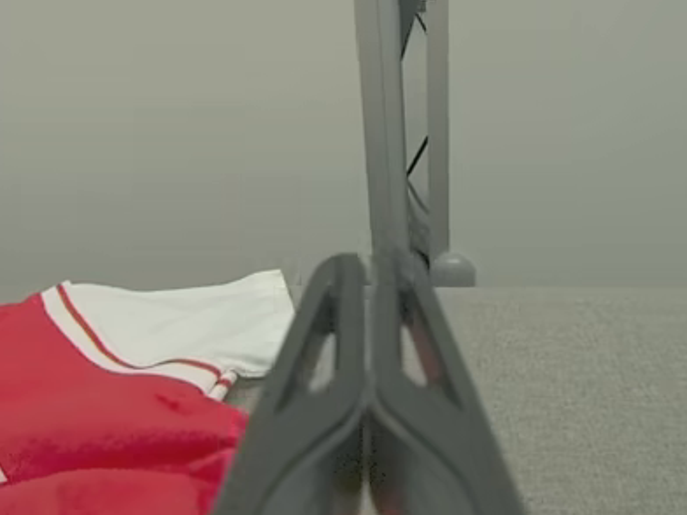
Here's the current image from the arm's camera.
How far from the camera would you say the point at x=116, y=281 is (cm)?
79.7
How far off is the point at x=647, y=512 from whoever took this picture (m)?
0.297
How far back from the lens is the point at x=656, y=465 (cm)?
31.9
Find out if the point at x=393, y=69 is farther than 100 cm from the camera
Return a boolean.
False
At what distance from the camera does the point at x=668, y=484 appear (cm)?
31.0
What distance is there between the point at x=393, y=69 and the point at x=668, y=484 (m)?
0.458
